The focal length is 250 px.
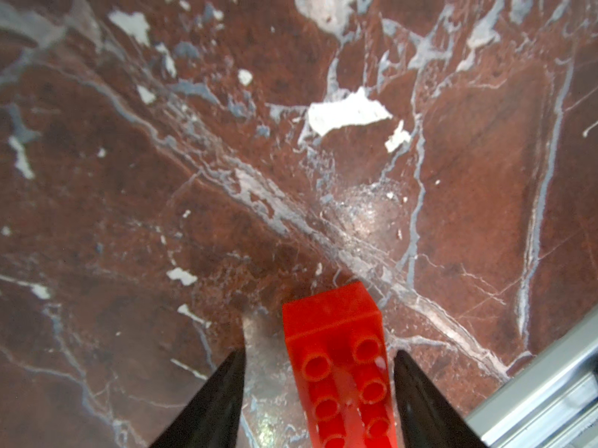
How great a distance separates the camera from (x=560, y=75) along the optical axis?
8.4 centimetres

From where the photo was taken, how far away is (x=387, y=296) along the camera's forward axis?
100 millimetres

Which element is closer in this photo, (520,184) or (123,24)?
(123,24)

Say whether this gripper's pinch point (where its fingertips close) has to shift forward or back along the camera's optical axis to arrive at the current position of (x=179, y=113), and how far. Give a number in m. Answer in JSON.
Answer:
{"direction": "back", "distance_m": 0.019}

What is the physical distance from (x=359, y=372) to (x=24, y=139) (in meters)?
0.115

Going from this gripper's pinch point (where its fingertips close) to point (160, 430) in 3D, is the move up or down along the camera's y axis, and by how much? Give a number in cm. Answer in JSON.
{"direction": "down", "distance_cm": 2.5}

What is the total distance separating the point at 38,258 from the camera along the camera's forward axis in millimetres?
82

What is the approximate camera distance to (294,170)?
0.083 meters

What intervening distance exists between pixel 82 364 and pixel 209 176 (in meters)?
0.076

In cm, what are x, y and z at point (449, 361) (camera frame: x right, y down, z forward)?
(7.1, 6.1, 11.4)

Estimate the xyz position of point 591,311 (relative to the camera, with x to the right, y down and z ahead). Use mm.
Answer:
(152, 43, 119)

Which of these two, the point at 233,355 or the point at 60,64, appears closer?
the point at 60,64

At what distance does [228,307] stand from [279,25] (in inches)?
3.37

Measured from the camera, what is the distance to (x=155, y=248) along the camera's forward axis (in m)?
0.085

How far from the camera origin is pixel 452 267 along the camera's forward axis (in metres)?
0.100

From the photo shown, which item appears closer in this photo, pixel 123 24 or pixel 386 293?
pixel 123 24

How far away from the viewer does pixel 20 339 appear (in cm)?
8.8

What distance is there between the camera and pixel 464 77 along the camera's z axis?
8.1cm

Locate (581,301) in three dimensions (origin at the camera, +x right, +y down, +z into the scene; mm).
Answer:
(142, 37, 115)

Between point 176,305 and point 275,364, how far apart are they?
4.4cm

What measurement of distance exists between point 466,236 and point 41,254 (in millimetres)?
145

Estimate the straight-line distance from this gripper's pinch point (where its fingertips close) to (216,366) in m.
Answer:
0.038

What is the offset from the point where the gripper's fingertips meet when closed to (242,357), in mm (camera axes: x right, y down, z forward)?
(-27, -5, 0)

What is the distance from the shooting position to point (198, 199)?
8.2 centimetres

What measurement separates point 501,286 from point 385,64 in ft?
0.333
